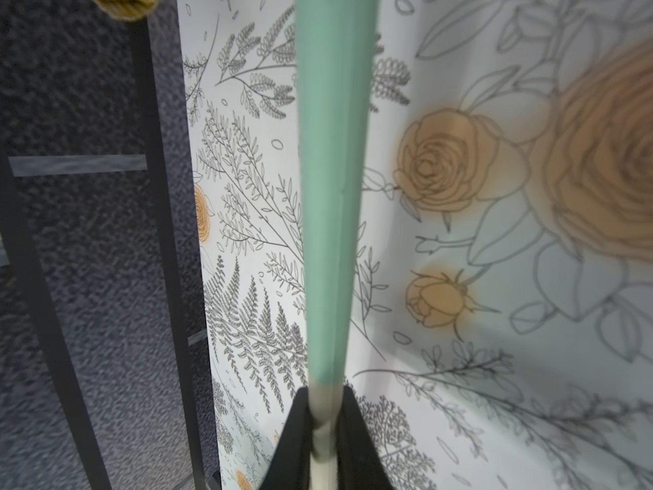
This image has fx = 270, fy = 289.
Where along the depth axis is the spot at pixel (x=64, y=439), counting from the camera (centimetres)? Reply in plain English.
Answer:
Its depth is about 21.8 cm.
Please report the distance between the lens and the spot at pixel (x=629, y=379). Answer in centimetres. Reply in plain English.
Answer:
It's 6.2 cm away.
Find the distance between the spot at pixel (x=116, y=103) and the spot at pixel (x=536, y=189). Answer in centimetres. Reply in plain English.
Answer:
Roughly 24.0 cm.
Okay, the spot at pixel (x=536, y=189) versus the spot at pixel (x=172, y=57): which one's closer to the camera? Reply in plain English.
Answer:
Pretty sure it's the spot at pixel (x=536, y=189).
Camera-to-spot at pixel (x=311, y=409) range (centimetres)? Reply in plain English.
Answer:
Close to 7.9 cm.
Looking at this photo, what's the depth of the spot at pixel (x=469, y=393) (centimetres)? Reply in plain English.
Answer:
8.7 cm from the camera.
